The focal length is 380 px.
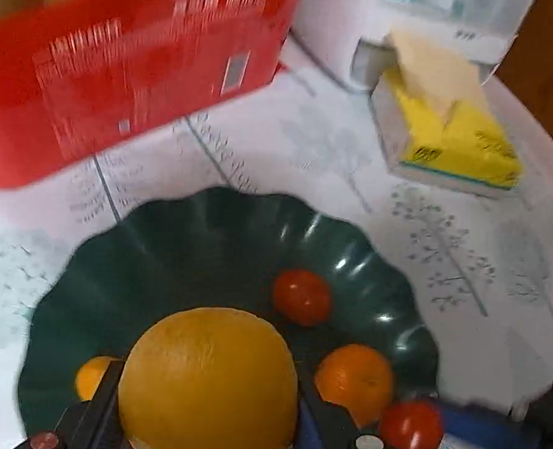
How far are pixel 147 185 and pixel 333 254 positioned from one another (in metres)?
0.14

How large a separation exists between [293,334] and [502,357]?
7.11 inches

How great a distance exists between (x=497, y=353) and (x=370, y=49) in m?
0.28

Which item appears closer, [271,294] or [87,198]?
[271,294]

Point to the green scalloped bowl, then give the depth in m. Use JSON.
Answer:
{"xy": [179, 241], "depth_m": 0.228}

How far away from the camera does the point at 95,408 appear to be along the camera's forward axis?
78 mm

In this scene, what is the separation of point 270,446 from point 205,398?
24mm

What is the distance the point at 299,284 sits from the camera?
0.686 ft

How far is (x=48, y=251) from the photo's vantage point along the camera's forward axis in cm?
21.9

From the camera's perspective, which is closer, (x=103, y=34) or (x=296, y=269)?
(x=103, y=34)

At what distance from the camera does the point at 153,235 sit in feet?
0.73

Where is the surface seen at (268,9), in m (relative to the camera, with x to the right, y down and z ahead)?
(0.002, -0.161, 0.252)

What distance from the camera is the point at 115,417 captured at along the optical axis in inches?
3.26

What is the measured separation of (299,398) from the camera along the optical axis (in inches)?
3.81

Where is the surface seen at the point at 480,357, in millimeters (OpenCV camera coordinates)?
(160, 91, 245)

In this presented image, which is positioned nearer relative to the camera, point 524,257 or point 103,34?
point 103,34

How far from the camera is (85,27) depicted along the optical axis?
0.549 ft

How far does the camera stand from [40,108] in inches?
7.55
